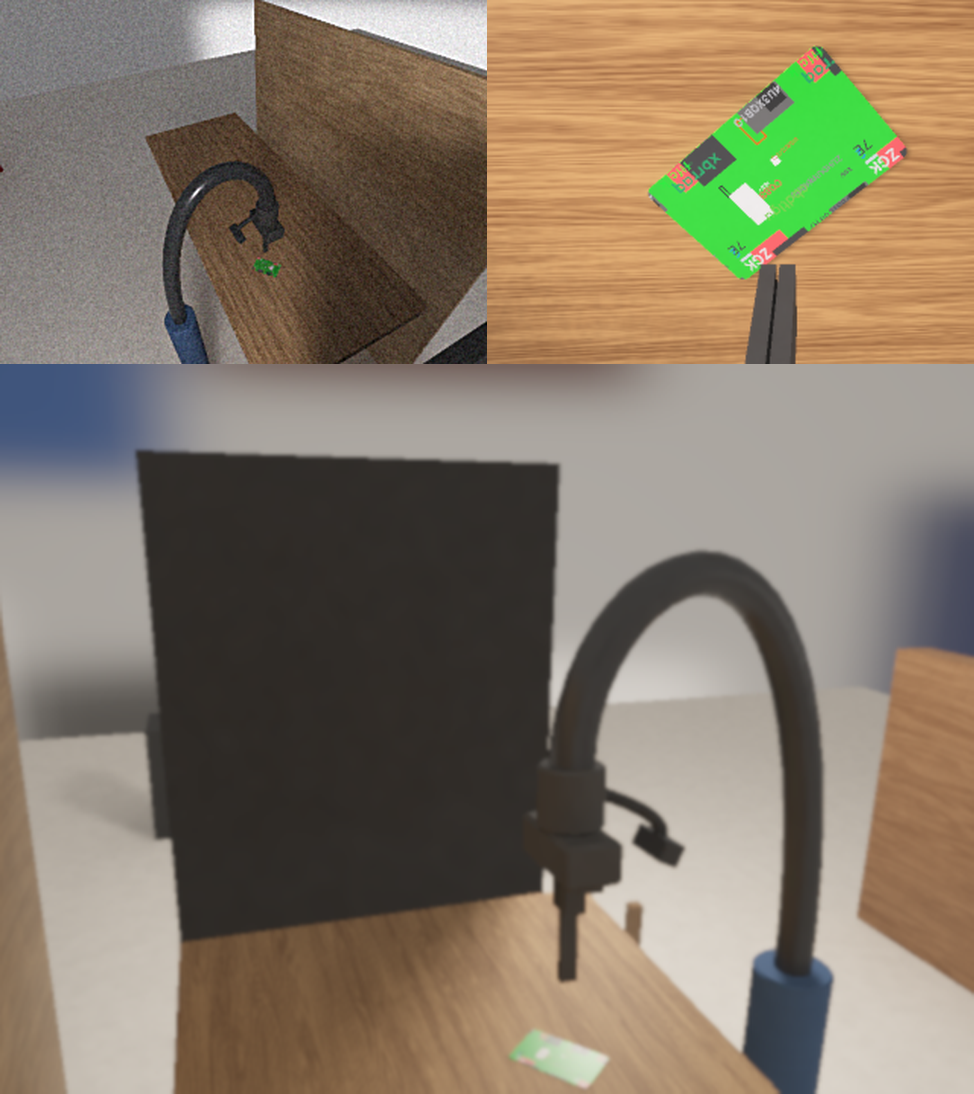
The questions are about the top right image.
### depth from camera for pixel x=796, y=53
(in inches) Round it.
~8 in

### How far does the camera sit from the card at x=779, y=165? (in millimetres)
~221 mm

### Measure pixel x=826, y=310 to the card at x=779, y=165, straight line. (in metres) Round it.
~0.07 m

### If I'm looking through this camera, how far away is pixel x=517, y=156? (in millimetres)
~228 mm

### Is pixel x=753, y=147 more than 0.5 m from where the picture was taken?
no

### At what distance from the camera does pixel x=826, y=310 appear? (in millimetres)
~247 mm

